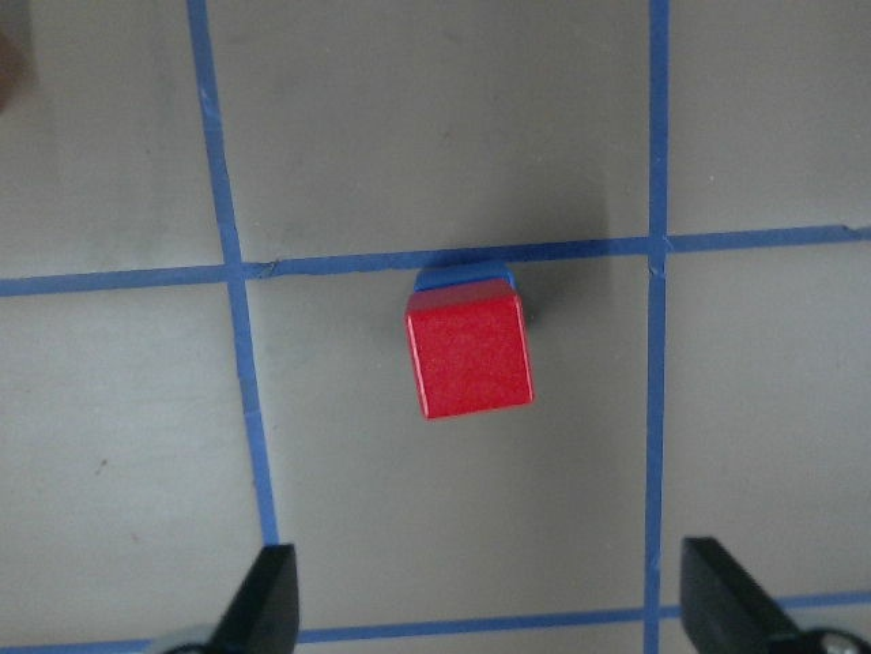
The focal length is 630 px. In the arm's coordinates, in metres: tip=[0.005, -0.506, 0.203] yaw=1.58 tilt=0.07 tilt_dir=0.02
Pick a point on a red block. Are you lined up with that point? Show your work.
Red block: at (467, 333)
Where the gripper would land: (466, 419)
Gap right in the picture ≈ 0.000 m
Gap up in the picture ≈ 0.038 m
Picture right, in the arm's axes = (cos(yaw), sin(yaw)) = (cos(1.58), sin(1.58)) = (-0.009, 1.000)
Picture up, in the arm's axes = (-sin(yaw), cos(yaw)) = (-1.000, -0.009)
Move = gap right × picture right + gap up × picture up = 0.000 × (-0.009, 1.000) + 0.038 × (-1.000, -0.009) = (-0.038, 0.000) m
Target = tip + move = (0.005, -0.506) + (-0.038, 0.000) = (-0.033, -0.506) m
Length of the move = √((-0.038)² + 0.000²) = 0.038 m
Lined up (within 0.02 m)? 0.038 ≥ 0.02, so no
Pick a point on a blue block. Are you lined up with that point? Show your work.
Blue block: at (433, 278)
Where the gripper would land: (466, 419)
Gap right in the picture ≈ -0.014 m
Gap up in the picture ≈ 0.056 m
Picture right, in the arm's axes = (cos(yaw), sin(yaw)) = (cos(1.58), sin(1.58)) = (-0.009, 1.000)
Picture up, in the arm's axes = (-sin(yaw), cos(yaw)) = (-1.000, -0.009)
Move = gap right × picture right + gap up × picture up = -0.014 × (-0.009, 1.000) + 0.056 × (-1.000, -0.009) = (-0.056, -0.015) m
Target = tip + move = (0.005, -0.506) + (-0.056, -0.015) = (-0.051, -0.521) m
Length of the move = √((-0.056)² + (-0.015)²) = 0.058 m
Lined up (within 0.02 m)? 0.058 ≥ 0.02, so no
